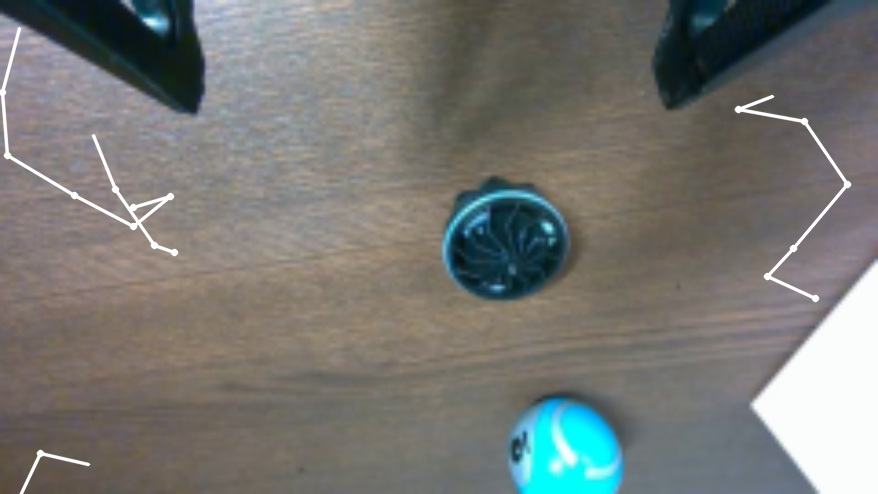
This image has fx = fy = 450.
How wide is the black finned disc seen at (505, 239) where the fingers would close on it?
0.053 m

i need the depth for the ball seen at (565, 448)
0.222 m

